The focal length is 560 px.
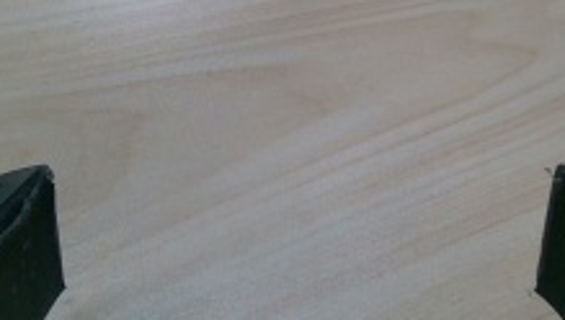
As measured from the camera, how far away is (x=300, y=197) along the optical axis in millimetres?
150

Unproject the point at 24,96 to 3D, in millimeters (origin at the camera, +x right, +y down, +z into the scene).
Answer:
(-71, -17, 150)

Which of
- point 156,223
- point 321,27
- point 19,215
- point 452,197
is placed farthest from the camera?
point 321,27

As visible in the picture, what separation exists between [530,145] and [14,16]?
161 millimetres

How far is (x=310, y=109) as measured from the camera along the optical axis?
0.166 meters

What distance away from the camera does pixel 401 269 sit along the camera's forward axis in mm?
144

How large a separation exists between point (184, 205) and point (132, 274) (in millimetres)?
22

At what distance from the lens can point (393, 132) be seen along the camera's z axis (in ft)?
0.548

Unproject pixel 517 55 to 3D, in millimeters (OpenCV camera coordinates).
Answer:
(79, -35, 195)

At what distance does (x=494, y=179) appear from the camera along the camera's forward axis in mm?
164

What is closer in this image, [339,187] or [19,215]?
[19,215]

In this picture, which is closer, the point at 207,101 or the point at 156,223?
the point at 156,223

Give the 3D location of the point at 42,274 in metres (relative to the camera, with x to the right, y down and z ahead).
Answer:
(-0.039, 0.019, 0.088)

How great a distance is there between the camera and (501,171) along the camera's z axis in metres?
0.167

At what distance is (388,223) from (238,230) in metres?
0.040

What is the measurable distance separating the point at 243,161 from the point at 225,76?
30mm

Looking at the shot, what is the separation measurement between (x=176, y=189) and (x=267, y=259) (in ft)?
0.097

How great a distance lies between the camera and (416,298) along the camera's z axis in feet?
0.462

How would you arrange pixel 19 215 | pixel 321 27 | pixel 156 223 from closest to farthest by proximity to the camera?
pixel 19 215 → pixel 156 223 → pixel 321 27

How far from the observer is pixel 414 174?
0.160 m

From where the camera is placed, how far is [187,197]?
14.4 cm

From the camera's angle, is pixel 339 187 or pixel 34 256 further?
pixel 339 187

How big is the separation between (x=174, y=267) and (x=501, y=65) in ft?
0.417
